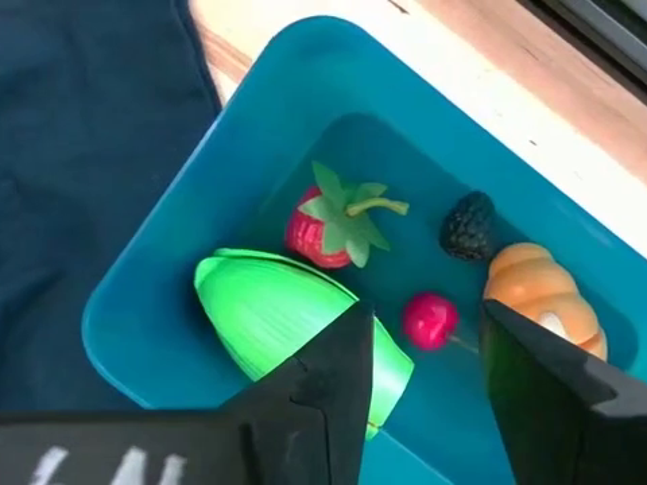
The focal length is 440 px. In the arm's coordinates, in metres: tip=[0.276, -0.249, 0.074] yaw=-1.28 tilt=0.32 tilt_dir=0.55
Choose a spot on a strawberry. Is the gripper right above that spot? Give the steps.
Strawberry: at (321, 231)
Where the gripper would land: (428, 277)
Offset right in the image ~ -0.039 m
Offset up in the image ~ 0.020 m
Image right, in the arm's axes = (cos(yaw), sin(yaw)) = (cos(-1.28), sin(-1.28)) = (0.287, -0.958)
Image up, in the arm's axes = (-sin(yaw), cos(yaw)) = (0.958, 0.287)
Move = offset right * image right + offset up * image up = -0.039 * (0.287, -0.958) + 0.020 * (0.958, 0.287) = (0.008, 0.043) m
Goal = tip + move = (0.276, -0.249) + (0.008, 0.043) = (0.284, -0.206) m
Length of the move = sqrt(0.008**2 + 0.043**2) = 0.044 m
Lined up (within 0.02 m)? 0.044 >= 0.02, so no
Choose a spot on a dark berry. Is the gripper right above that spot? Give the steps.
Dark berry: at (467, 225)
Where the gripper would land: (428, 277)
Offset right in the image ~ 0.014 m
Offset up in the image ~ 0.022 m
Image right, in the arm's axes = (cos(yaw), sin(yaw)) = (cos(-1.28), sin(-1.28)) = (0.287, -0.958)
Image up, in the arm's axes = (-sin(yaw), cos(yaw)) = (0.958, 0.287)
Move = offset right * image right + offset up * image up = 0.014 * (0.287, -0.958) + 0.022 * (0.958, 0.287) = (0.025, -0.007) m
Goal = tip + move = (0.276, -0.249) + (0.025, -0.007) = (0.301, -0.256) m
Length of the move = sqrt(0.025**2 + (-0.007)**2) = 0.026 m
Lined up (within 0.02 m)? 0.026 >= 0.02, so no
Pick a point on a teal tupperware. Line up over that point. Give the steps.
Teal tupperware: at (152, 317)
Where the gripper would land: (428, 277)
Offset right in the image ~ -0.098 m
Offset up in the image ~ -0.010 m
Image right, in the arm's axes = (cos(yaw), sin(yaw)) = (cos(-1.28), sin(-1.28)) = (0.287, -0.958)
Image up, in the arm's axes = (-sin(yaw), cos(yaw)) = (0.958, 0.287)
Move = offset right * image right + offset up * image up = -0.098 * (0.287, -0.958) + (-0.010) * (0.958, 0.287) = (-0.038, 0.091) m
Goal = tip + move = (0.276, -0.249) + (-0.038, 0.091) = (0.238, -0.158) m
Length of the move = sqrt((-0.038)**2 + 0.091**2) = 0.099 m
Lined up before moving (within 0.02 m)? 0.099 >= 0.02, so no
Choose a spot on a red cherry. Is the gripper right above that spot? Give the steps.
Red cherry: at (425, 321)
Where the gripper would land: (428, 277)
Offset right in the image ~ -0.001 m
Offset up in the image ~ -0.017 m
Image right, in the arm's axes = (cos(yaw), sin(yaw)) = (cos(-1.28), sin(-1.28)) = (0.287, -0.958)
Image up, in the arm's axes = (-sin(yaw), cos(yaw)) = (0.958, 0.287)
Move = offset right * image right + offset up * image up = -0.001 * (0.287, -0.958) + (-0.017) * (0.958, 0.287) = (-0.017, -0.004) m
Goal = tip + move = (0.276, -0.249) + (-0.017, -0.004) = (0.259, -0.253) m
Length of the move = sqrt((-0.017)**2 + (-0.004)**2) = 0.017 m
Lined up (within 0.02 m)? 0.017 < 0.02, so yes
